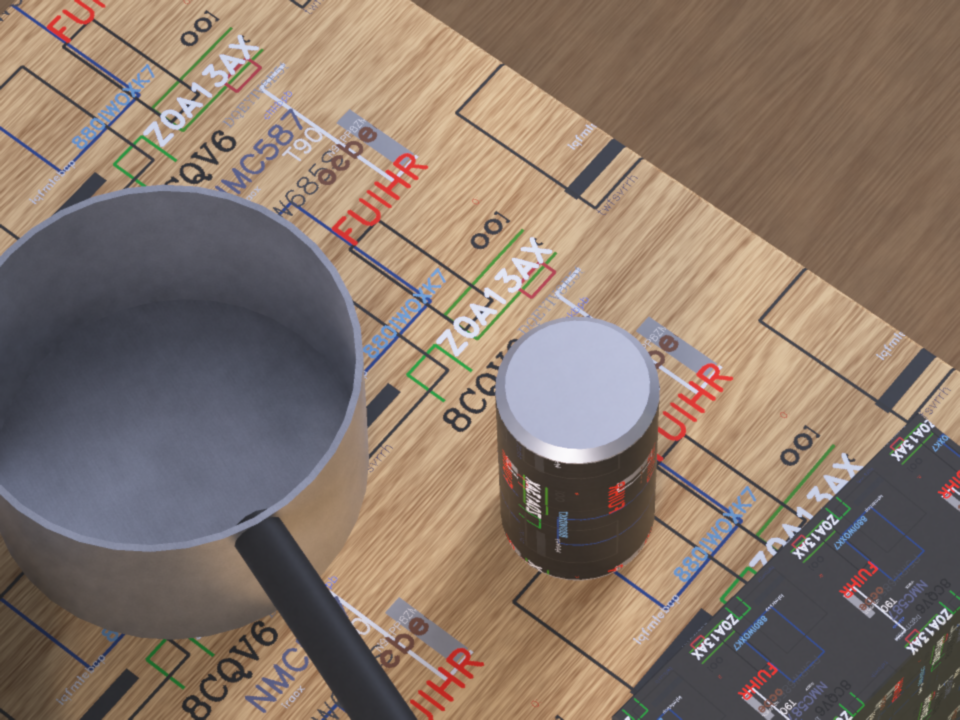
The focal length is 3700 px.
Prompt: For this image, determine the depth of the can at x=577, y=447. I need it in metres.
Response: 1.47 m.

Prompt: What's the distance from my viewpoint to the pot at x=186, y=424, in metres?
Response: 1.61 m.

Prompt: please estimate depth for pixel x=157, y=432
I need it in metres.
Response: 1.61 m.

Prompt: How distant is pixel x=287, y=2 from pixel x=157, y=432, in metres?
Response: 0.23 m.

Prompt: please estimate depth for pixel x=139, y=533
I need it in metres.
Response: 1.58 m.

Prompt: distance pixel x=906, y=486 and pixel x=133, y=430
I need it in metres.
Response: 0.40 m.

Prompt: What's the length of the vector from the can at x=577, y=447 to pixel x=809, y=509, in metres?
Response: 0.16 m.

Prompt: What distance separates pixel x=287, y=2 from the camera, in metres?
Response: 1.71 m.

